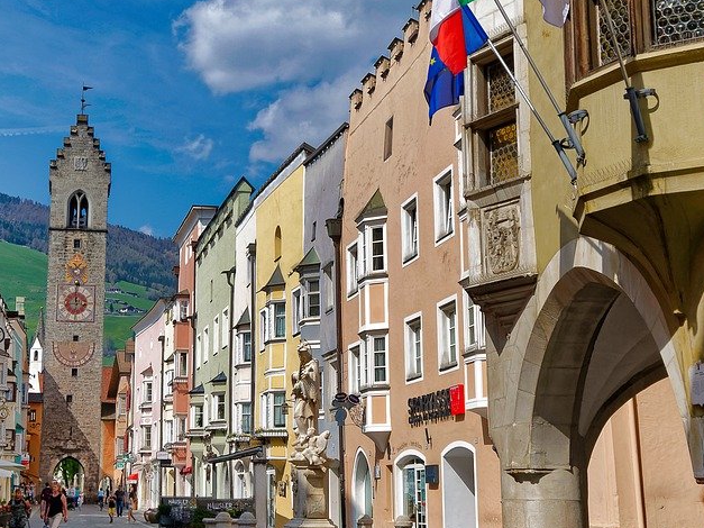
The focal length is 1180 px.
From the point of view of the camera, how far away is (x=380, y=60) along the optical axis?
35.9 metres

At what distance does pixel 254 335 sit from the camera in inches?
1973

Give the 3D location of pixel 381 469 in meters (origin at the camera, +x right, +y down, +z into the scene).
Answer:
(0.79, 5.79, 33.88)

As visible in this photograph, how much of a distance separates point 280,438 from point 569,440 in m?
33.2

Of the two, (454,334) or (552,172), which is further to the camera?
(454,334)

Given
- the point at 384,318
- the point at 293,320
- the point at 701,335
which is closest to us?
the point at 701,335

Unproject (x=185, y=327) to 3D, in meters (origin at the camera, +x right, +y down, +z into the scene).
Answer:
(-10.75, 4.11, 75.95)

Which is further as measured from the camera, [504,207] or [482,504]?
[482,504]

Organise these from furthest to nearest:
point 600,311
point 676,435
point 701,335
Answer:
point 676,435
point 600,311
point 701,335

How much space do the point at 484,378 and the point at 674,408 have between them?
4980 mm

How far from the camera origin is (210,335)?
64.9 meters

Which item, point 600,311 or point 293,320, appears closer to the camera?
point 600,311

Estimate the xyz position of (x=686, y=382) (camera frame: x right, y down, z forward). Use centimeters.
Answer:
(308, 109, 1139)

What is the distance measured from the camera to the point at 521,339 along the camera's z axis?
48.7 feet

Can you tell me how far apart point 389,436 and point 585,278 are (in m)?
20.5

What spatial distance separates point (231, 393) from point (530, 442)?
42.1 meters

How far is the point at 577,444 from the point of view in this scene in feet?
49.2

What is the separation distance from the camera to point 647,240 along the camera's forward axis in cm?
1138

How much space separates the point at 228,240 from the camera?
201 ft

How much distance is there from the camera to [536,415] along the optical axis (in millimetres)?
14706

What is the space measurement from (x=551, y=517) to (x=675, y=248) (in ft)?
15.3

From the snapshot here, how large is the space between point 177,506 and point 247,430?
4.38 metres

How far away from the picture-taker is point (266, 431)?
4692 centimetres
